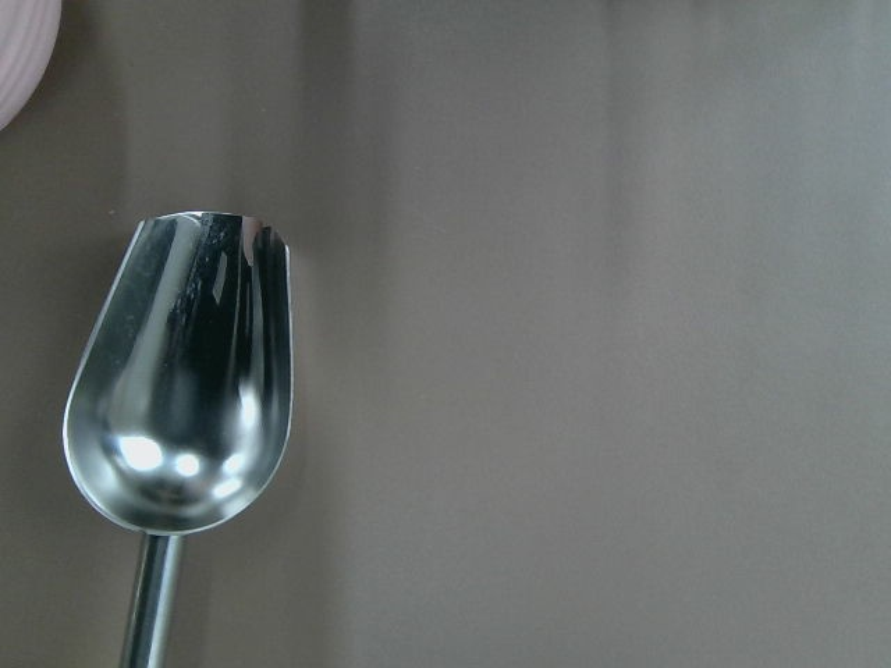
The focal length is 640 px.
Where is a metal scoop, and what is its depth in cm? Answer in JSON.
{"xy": [177, 414], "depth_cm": 28.9}
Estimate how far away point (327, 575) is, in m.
0.33
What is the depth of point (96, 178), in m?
0.32
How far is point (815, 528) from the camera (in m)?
0.34
